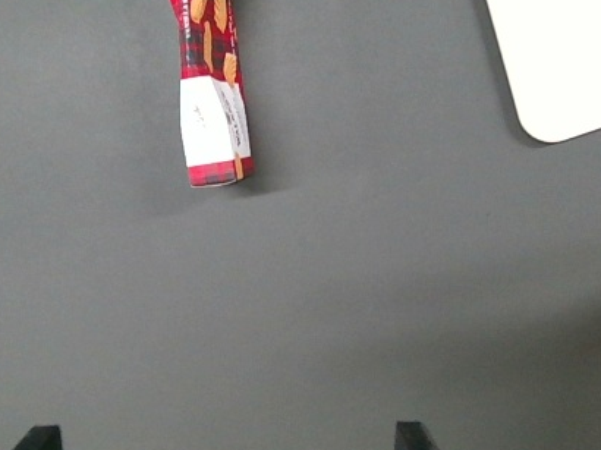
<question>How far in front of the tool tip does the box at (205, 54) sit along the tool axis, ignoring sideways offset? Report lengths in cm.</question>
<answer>Looks like 35.8 cm.</answer>
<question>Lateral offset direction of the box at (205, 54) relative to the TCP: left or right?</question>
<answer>It's left for the box at (205, 54).</answer>
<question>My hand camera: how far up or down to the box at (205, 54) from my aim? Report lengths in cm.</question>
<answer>That's 15.9 cm up, gripper frame.</answer>
